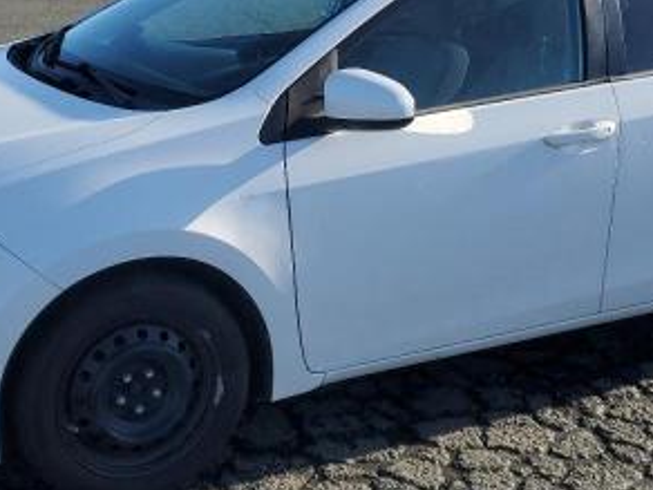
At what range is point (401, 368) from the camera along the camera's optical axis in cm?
399

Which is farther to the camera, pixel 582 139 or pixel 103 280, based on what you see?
pixel 582 139

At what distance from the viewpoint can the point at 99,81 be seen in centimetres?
369

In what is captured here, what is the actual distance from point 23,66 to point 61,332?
4.55 feet

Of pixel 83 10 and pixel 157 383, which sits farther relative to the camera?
pixel 83 10

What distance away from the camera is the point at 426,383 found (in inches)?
165

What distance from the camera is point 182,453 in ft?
11.1

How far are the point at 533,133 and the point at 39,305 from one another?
1648 mm

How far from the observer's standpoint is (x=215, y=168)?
321cm

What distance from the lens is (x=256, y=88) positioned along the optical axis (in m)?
3.37

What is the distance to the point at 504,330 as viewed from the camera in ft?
12.5

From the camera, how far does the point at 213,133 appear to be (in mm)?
3249

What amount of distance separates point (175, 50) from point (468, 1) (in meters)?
0.99

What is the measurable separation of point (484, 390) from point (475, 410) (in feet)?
0.56

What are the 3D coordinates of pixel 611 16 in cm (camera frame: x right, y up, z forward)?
(98, 78, 394)

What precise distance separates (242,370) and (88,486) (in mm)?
549

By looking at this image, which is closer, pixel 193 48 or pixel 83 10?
pixel 193 48

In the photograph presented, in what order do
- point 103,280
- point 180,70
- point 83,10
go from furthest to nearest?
1. point 83,10
2. point 180,70
3. point 103,280

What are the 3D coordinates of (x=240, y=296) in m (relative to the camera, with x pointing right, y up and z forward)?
(-0.25, -0.15, 3.32)

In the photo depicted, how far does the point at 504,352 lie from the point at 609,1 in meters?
1.39

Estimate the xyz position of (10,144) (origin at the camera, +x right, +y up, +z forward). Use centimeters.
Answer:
(-88, 28, 318)

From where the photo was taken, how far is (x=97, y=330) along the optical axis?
3106 millimetres

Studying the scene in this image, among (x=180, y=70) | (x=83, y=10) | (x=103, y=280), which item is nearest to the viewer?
(x=103, y=280)
